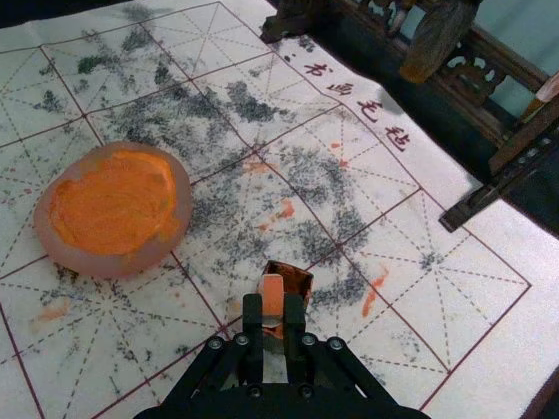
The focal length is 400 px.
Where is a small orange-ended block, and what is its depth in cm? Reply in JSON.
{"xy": [272, 289], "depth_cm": 15.7}
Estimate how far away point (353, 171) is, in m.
0.315
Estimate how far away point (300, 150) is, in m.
0.318
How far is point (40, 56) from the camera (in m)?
0.347
